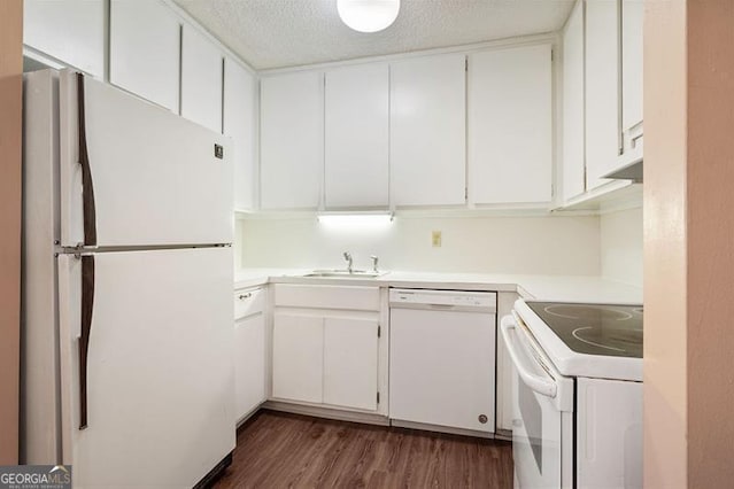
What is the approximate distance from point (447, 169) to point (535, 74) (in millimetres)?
729

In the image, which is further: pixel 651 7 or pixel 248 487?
pixel 248 487

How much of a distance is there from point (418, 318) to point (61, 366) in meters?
1.51

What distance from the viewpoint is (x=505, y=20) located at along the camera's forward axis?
1973 mm

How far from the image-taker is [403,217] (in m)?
2.56

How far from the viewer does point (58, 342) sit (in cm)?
101

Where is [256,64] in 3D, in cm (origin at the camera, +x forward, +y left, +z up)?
(249, 75, 123)

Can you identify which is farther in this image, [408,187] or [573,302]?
[408,187]

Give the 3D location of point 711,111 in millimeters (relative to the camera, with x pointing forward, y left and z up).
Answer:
(488, -464, 179)

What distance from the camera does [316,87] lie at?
2.45m

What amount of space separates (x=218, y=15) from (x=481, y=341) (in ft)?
7.31

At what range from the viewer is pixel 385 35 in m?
2.11

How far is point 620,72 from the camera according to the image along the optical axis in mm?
1258

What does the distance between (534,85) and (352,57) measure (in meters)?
1.15

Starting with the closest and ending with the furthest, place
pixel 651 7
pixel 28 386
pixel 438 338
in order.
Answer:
pixel 651 7, pixel 28 386, pixel 438 338

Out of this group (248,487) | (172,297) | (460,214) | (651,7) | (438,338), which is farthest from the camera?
(460,214)

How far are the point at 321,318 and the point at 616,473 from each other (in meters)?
1.61

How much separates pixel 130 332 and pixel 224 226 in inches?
23.2

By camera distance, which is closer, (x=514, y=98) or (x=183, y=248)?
(x=183, y=248)

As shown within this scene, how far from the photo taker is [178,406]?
135cm

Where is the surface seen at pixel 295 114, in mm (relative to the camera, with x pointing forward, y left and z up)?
(2497, 489, 897)

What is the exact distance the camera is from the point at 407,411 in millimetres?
2017

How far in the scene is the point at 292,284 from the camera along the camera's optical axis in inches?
86.8
